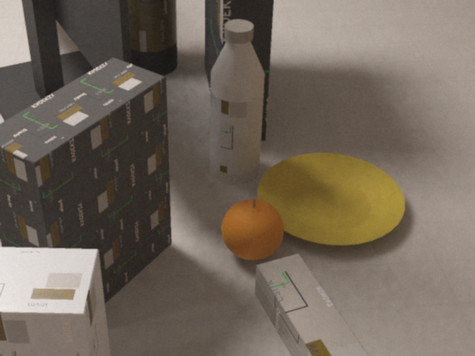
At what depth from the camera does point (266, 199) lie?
83.4 cm

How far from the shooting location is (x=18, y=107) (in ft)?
3.202

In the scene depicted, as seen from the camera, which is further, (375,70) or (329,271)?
(375,70)

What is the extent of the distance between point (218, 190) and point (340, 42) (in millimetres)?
415

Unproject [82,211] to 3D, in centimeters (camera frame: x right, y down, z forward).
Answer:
(-13.0, 2.8, 63.8)

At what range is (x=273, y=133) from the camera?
963mm

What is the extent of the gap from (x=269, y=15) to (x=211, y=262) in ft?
0.931

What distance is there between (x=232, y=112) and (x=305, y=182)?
0.128 metres

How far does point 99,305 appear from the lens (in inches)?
21.93

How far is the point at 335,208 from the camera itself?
841 millimetres

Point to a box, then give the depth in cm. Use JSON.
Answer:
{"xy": [91, 171], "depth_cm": 62.8}

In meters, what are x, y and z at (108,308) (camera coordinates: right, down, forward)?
(-0.122, 0.123, 0.719)

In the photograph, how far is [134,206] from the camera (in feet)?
2.311

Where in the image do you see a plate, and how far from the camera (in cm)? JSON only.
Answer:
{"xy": [332, 198], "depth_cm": 85.4}

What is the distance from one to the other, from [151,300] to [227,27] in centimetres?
28.8

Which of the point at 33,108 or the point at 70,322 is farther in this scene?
the point at 33,108

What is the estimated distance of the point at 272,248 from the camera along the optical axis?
75.3cm

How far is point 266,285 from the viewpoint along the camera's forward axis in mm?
702

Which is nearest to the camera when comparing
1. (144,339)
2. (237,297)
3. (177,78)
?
(144,339)
